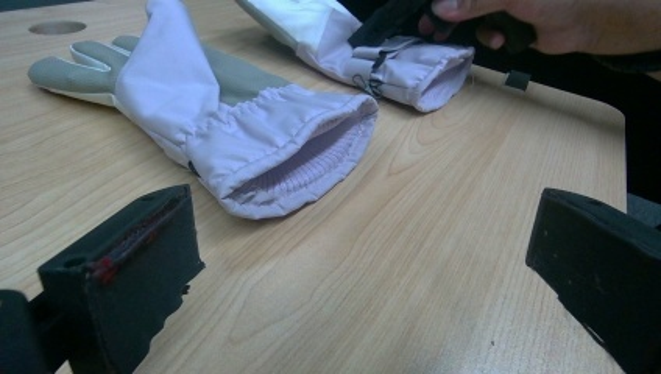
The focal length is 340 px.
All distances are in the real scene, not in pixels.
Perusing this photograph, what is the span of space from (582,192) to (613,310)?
0.590 ft

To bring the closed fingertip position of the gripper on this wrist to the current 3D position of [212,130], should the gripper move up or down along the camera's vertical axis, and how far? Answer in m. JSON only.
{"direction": "up", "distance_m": 0.037}

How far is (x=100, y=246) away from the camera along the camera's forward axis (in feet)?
0.192

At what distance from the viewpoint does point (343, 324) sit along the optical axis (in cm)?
13.2

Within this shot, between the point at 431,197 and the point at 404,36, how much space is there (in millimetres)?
179

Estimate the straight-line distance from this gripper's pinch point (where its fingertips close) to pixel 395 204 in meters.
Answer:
0.080

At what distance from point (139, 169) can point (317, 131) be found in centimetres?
10.5

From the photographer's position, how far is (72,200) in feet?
0.554

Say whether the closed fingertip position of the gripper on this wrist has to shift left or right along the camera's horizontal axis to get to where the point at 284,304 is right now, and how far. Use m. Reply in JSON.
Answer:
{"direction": "left", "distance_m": 0.028}

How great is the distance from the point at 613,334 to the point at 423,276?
88mm

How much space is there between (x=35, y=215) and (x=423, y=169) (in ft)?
0.686

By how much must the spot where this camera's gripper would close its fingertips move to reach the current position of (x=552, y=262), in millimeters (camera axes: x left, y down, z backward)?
(-45, 11, 31)

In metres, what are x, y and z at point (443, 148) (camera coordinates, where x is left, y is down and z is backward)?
(-0.079, -0.027, -0.238)

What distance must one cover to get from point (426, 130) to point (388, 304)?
0.156 meters

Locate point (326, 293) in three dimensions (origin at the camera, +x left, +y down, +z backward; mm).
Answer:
(2, 45, -142)

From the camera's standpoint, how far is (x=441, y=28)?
28.8 centimetres

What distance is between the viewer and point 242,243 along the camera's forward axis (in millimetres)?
158

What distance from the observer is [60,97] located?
0.802ft

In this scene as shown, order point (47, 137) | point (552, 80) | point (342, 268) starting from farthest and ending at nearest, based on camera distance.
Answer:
point (552, 80)
point (47, 137)
point (342, 268)

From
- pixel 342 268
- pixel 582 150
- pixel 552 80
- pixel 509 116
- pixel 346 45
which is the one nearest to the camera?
pixel 342 268

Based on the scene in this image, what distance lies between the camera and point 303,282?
0.475 feet

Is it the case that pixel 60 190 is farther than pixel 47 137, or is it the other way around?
pixel 47 137

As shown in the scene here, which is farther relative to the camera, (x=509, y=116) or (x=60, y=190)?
(x=509, y=116)

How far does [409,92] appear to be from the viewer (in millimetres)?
263

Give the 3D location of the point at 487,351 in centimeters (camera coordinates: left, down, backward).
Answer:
(-6.0, 6.3, -12.8)

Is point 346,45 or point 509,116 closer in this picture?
point 509,116

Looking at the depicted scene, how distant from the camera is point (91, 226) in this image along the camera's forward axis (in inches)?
6.14
